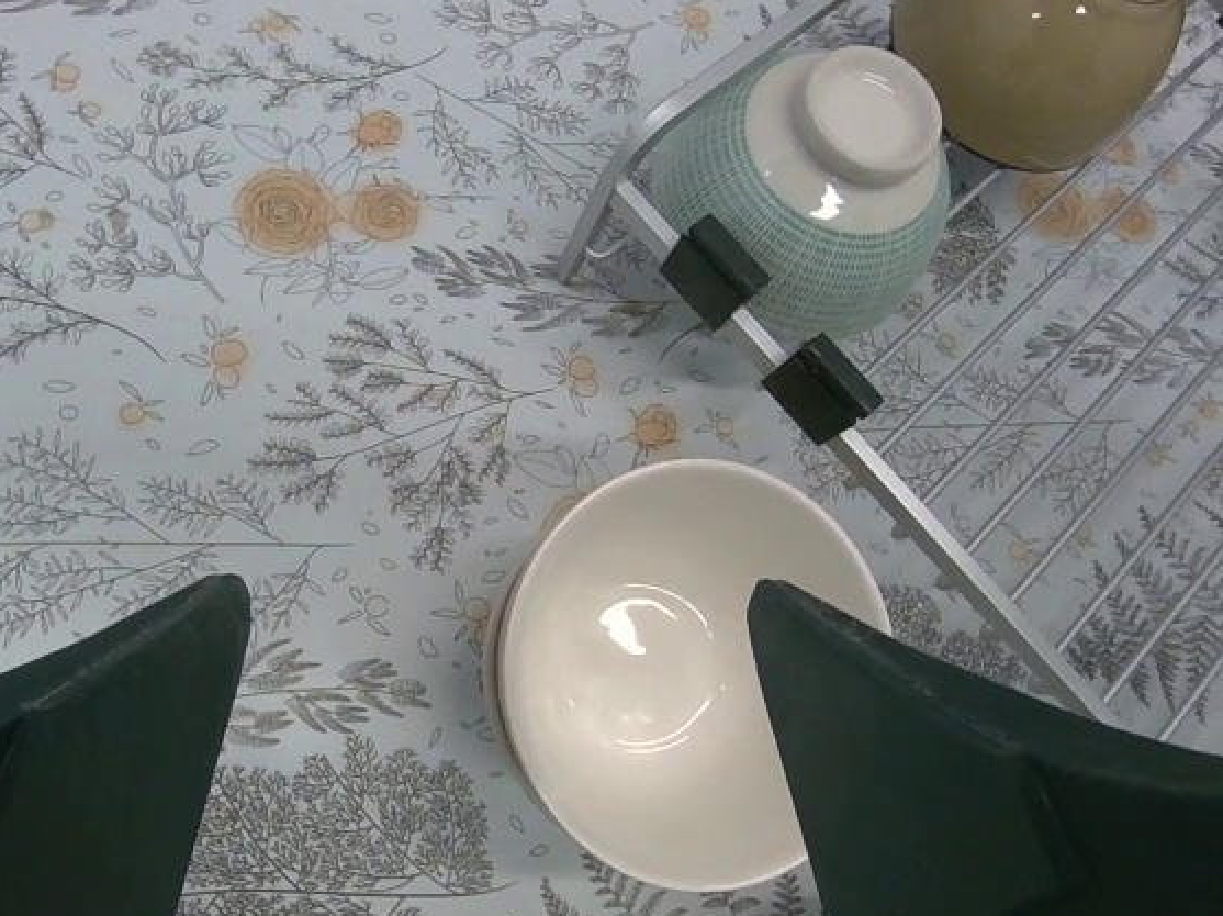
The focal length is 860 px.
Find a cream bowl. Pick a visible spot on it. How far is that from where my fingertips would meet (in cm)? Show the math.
Where the fingertips would meet: pixel (497, 600), depth ≈ 14.9 cm
Cream bowl: pixel (637, 730), depth ≈ 28.6 cm
Ahead = object depth - fingertip depth = 28.6 - 14.9 = 13.7 cm
Right of the fingertips ≈ 4.5 cm
Down from the fingertips ≈ 6.0 cm
Straight-line distance = √(ahead² + right² + down²) = √(13.7² + 4.5² + 6.0²) = 15.6 cm
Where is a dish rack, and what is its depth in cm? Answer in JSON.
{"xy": [1173, 620], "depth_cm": 36.4}
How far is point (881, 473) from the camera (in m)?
0.286
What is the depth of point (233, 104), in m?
0.358
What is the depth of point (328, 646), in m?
0.310
